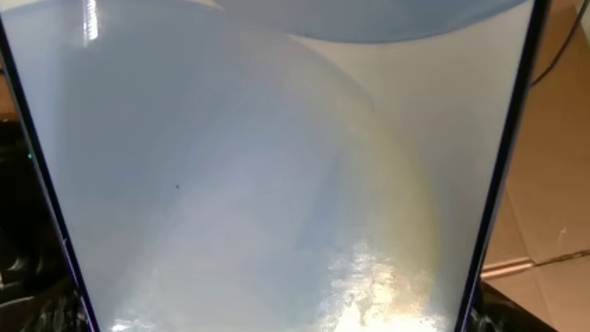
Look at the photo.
farther of the surface at (x=573, y=293) and the surface at (x=320, y=137): surface at (x=573, y=293)
the surface at (x=74, y=91) range from camera (cm): 6.5
camera range to the surface at (x=99, y=168) (cm): 7.1
the surface at (x=434, y=204) camera depth (cm): 7.5
camera depth of the surface at (x=119, y=56) (cm): 6.2
estimated depth of the surface at (x=283, y=236) (cm): 7.7
